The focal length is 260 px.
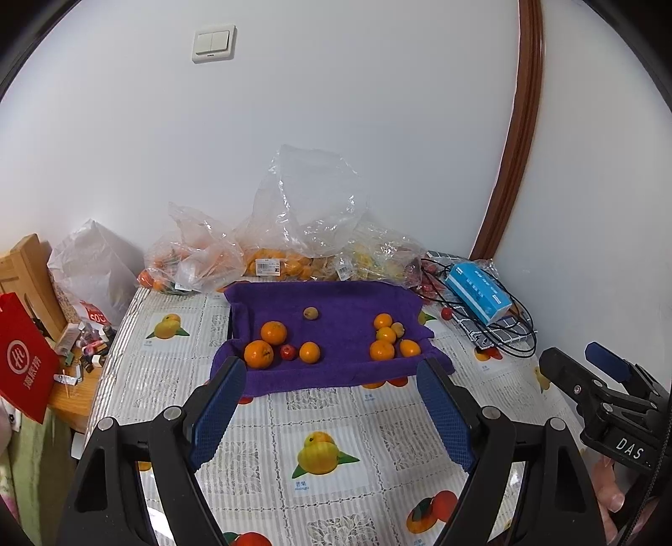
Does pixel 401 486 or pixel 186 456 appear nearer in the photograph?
pixel 186 456

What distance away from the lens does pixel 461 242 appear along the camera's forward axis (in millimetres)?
738

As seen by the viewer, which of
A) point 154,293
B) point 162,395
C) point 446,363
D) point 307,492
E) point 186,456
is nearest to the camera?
point 186,456

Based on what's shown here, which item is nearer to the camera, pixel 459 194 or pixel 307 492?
pixel 307 492

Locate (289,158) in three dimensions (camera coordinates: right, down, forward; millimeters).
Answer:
(-68, -217, 379)

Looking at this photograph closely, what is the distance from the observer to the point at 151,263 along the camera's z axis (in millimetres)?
420

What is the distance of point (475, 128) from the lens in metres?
0.510

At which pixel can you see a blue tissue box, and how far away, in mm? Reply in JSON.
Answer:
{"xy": [479, 294], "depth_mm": 503}

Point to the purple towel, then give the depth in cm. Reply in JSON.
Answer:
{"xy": [336, 369], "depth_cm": 35.5}

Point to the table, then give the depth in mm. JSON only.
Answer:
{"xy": [268, 419], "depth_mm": 314}

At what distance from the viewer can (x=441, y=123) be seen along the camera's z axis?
499 mm

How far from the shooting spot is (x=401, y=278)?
507 mm

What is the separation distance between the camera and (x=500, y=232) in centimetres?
66.1

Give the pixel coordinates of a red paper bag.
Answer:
[24, 357]

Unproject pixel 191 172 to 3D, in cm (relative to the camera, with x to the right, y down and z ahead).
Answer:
(-31.5, -26.8, 47.7)

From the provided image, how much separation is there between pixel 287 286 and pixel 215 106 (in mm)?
419

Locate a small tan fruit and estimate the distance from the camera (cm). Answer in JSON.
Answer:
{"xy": [398, 328], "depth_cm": 44.8}

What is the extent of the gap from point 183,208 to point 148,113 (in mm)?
290

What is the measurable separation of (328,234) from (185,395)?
0.336 metres

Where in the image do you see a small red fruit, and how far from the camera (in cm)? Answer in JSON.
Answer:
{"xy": [288, 351], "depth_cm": 38.7}

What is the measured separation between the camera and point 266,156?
499mm

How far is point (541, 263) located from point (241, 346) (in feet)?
2.404

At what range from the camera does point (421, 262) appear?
1.989 feet
